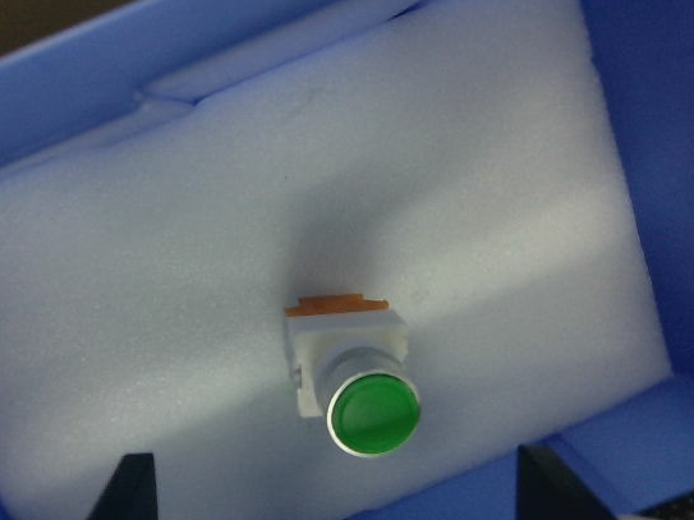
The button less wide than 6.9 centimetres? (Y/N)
Y.

